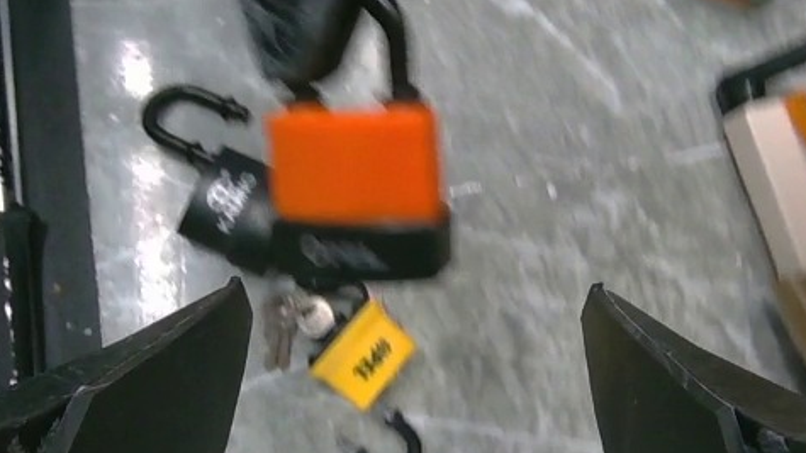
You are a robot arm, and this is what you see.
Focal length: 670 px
[INFO] the yellow padlock at pixel (362, 362) distance along gripper axis: 7.7 cm
[INFO] lateral correction for the yellow padlock at pixel (362, 362): left 3.2 cm
[INFO] gripper nearer the orange padlock at pixel (362, 209) vs the black padlock at pixel (229, 209): the orange padlock
